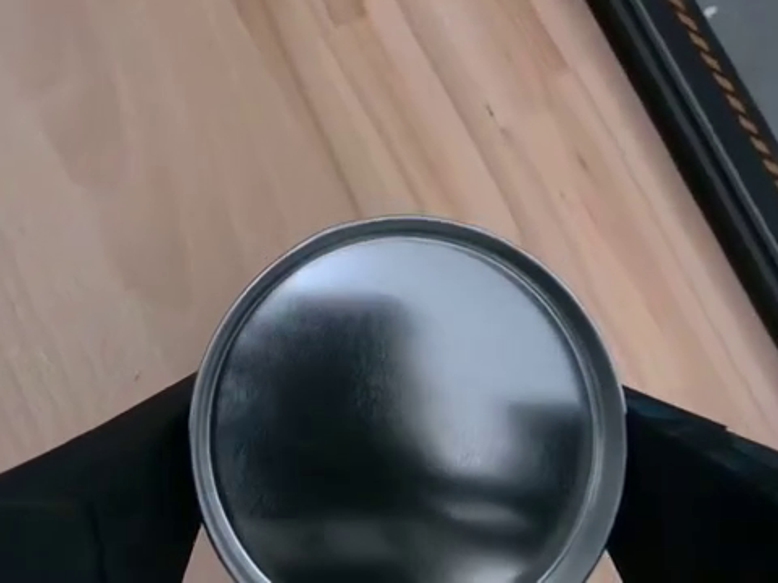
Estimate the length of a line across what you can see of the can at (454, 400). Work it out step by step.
Real span ≈ 6.7 cm
Edges: (192, 400), (623, 400)
Span in the image = 623 − 192 = 431 px
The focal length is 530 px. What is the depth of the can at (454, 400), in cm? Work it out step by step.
Depth = focal length × real span ÷ span in the image = 530 × 6.7 ÷ 431 = 8.2 cm
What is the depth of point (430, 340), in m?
0.085
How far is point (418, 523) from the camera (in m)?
0.078
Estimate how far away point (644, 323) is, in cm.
35.1
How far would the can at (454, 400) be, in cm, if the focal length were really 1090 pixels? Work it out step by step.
Depth = focal length × real span ÷ span in the image = 1090 × 6.7 ÷ 431 = 16.9 cm
